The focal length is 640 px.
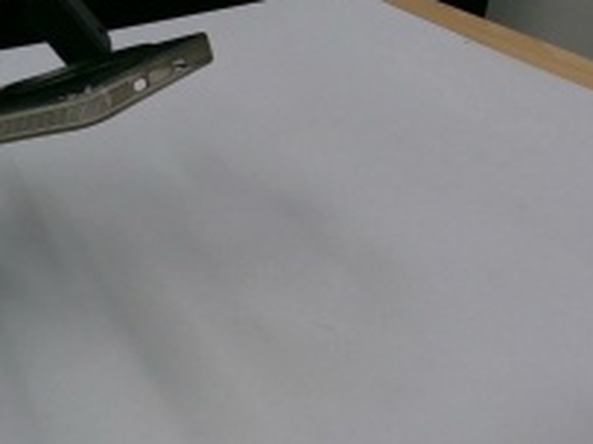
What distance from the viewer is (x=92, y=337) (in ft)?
0.900

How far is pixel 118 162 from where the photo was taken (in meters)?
0.401

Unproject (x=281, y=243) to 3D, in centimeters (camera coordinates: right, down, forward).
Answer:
(-0.8, 1.2, 33.3)

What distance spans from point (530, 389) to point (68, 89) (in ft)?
0.672

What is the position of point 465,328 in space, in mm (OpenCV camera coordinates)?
(74, 47, 285)

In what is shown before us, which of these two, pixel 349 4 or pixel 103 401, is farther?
pixel 349 4

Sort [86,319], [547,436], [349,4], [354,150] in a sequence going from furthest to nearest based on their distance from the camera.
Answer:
[349,4] → [354,150] → [86,319] → [547,436]

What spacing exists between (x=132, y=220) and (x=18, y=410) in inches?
5.28

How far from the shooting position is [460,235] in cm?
34.2

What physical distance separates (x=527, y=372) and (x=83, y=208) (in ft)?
0.805

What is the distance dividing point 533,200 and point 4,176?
316 mm

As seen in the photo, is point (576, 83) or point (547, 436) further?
point (576, 83)

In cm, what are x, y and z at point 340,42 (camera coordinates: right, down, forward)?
(3.7, -15.8, 57.7)

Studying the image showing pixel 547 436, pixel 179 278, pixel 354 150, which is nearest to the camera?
pixel 547 436

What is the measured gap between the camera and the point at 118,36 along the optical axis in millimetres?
592

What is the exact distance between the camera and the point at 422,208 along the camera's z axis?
36.2 centimetres

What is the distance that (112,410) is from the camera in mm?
242

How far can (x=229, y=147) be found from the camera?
1.375 ft

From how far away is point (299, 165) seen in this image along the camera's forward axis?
1.317 ft

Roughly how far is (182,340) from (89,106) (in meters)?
0.127

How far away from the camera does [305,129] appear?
1.446 ft

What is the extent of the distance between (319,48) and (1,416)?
0.423 meters
